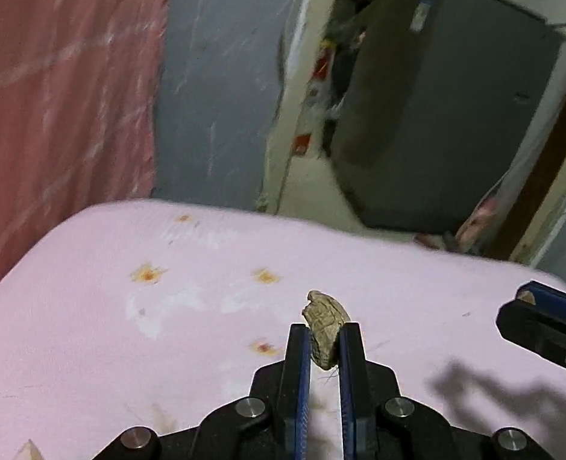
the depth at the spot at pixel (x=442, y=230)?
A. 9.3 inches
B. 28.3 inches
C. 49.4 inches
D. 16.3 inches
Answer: C
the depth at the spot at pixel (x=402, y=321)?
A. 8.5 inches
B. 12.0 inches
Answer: A
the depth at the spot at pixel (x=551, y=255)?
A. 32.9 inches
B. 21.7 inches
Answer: A
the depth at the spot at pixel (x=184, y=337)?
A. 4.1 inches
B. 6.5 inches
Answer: B
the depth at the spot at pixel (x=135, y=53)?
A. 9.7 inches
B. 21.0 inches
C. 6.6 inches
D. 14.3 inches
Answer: D
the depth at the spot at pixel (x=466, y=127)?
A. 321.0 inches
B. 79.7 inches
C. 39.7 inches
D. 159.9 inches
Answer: C
